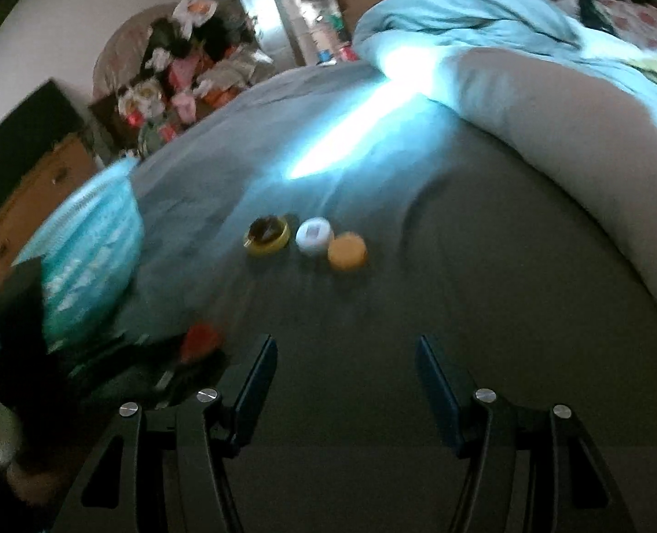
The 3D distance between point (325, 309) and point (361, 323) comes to 1.1 inches.
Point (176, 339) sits 7.3 inches from the camera.
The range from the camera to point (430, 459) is 4.4 inches.
